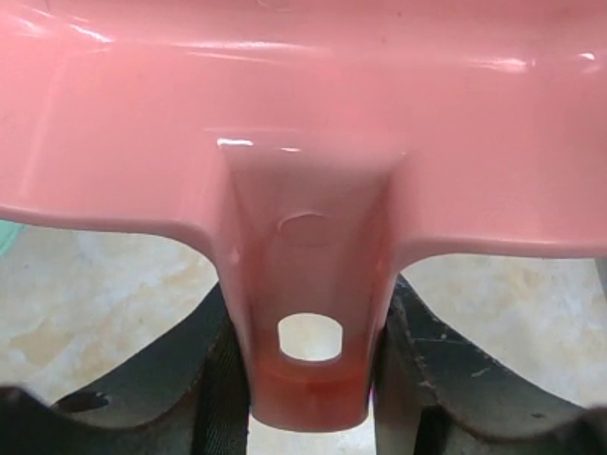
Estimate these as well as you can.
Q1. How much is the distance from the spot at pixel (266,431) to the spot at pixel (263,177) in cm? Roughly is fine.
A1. 41

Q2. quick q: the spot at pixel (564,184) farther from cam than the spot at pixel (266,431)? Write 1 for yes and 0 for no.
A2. 0

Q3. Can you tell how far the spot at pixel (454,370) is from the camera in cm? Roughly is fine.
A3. 9

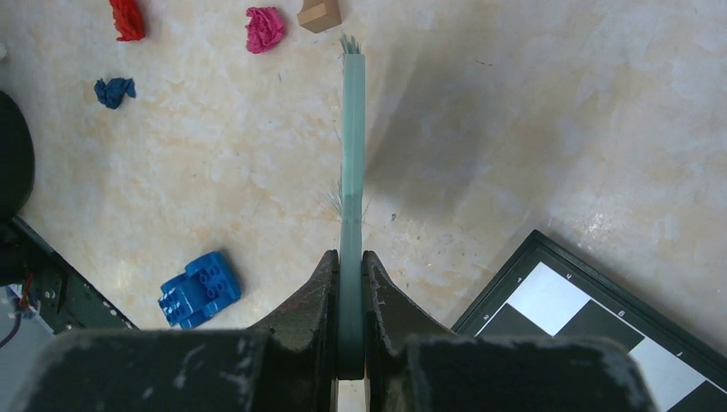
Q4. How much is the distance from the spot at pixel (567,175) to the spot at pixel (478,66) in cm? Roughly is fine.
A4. 9

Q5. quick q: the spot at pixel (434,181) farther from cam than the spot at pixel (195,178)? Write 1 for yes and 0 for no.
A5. 0

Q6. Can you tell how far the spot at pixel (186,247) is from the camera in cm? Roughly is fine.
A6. 40

